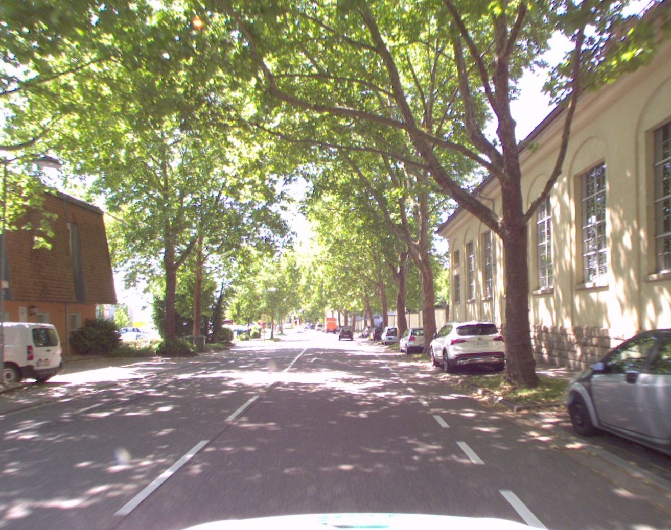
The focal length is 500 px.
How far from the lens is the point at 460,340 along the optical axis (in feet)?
50.7

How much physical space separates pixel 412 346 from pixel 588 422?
66.1 ft

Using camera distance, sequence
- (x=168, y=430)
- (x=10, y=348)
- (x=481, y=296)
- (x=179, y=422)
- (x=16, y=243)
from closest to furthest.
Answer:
(x=168, y=430), (x=179, y=422), (x=10, y=348), (x=16, y=243), (x=481, y=296)

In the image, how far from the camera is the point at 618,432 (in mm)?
5620

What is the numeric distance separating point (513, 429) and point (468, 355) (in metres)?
8.35

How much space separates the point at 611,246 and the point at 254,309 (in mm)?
55628

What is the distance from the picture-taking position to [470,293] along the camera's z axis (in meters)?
28.9

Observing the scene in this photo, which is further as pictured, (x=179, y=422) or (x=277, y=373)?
(x=277, y=373)

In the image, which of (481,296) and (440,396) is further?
(481,296)

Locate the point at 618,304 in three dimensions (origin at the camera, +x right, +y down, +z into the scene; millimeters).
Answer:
(7210, 1006, 12369)

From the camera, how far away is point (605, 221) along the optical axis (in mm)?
13164

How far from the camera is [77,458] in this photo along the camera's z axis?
590 centimetres

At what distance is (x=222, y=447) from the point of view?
6171 mm

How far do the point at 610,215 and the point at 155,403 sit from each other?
11893mm

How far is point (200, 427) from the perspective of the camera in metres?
7.48

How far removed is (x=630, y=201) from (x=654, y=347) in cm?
804

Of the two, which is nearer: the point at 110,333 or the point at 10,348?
the point at 10,348

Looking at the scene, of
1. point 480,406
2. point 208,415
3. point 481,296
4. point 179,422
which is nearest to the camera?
point 179,422

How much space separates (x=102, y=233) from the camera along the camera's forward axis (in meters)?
29.1

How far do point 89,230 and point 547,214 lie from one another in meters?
23.2

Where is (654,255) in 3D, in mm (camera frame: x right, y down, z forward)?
(7354, -182, 11282)

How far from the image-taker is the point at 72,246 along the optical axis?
2628 cm

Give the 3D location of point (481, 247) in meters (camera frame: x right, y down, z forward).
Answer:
(7.58, -0.80, 25.67)
